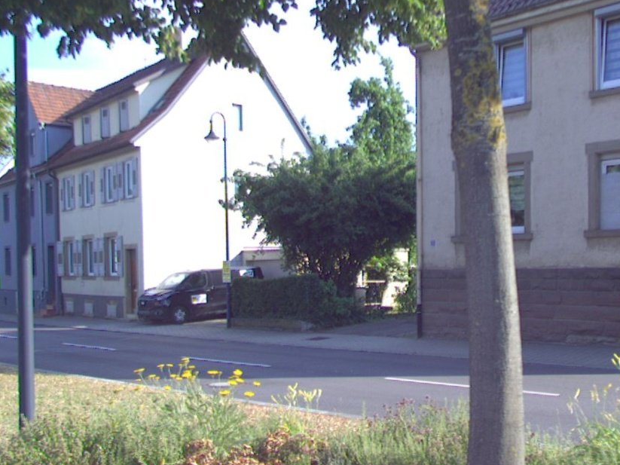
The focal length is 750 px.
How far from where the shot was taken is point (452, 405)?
900cm

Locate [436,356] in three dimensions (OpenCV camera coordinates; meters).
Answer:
(2.71, 2.56, 15.71)

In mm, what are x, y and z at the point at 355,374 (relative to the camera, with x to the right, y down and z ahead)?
(817, 2394, 12926)

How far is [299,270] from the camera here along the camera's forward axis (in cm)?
2626

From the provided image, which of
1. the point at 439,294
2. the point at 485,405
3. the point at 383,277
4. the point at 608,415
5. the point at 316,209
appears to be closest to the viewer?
the point at 608,415

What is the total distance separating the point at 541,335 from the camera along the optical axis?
637 inches

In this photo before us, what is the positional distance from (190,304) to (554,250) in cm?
1590

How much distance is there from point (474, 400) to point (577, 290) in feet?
23.6

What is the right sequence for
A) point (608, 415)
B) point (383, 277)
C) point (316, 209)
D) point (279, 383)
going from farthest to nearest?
1. point (383, 277)
2. point (316, 209)
3. point (279, 383)
4. point (608, 415)

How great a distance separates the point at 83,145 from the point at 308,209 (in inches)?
677

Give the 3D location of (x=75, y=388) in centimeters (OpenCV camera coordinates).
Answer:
(-315, 207, 1038)

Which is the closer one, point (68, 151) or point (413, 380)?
point (413, 380)

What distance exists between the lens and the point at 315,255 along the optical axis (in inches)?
966

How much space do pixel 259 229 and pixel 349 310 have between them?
5.87 m

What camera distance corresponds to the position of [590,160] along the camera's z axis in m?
15.4

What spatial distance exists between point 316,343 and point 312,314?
259 centimetres

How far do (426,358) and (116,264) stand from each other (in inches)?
755

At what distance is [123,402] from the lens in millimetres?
9184

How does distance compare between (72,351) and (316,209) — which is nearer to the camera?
(72,351)

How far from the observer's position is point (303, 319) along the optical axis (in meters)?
22.2

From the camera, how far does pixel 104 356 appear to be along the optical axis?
1756 centimetres

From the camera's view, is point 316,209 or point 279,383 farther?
point 316,209

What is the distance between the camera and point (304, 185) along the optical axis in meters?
23.7
